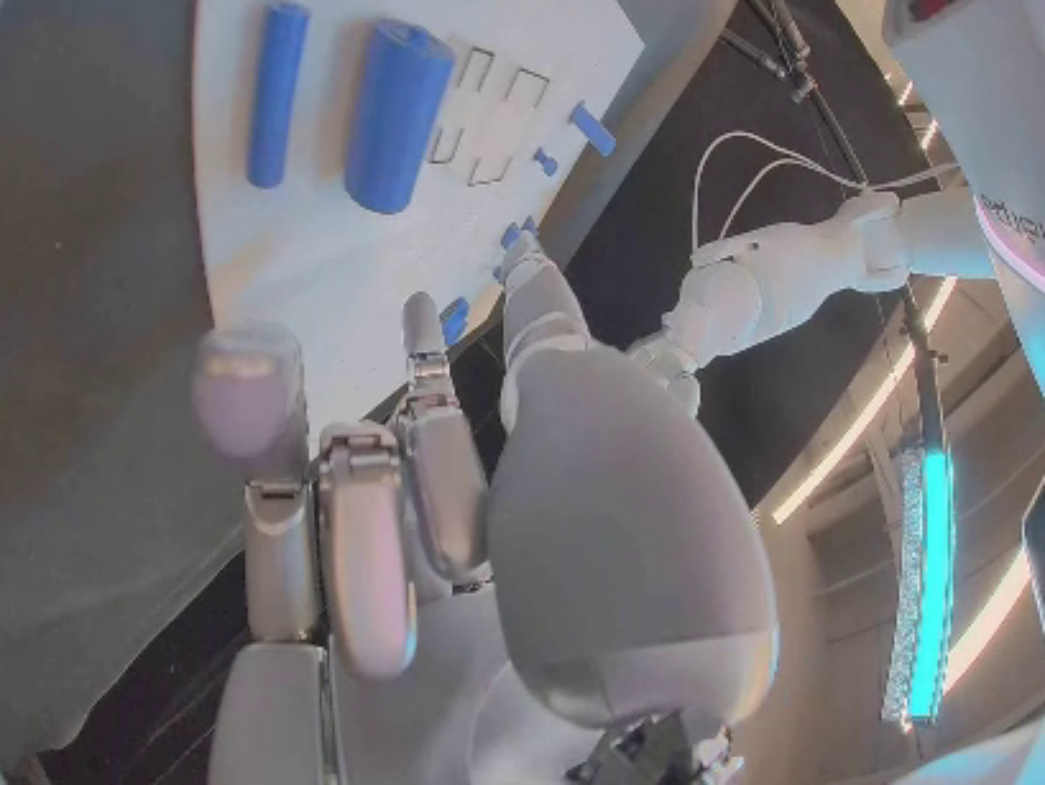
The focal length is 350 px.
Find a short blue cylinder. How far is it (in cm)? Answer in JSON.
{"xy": [404, 77], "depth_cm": 9.5}
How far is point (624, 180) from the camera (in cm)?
72.5
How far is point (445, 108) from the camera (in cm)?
14.4
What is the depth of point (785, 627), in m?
1.536
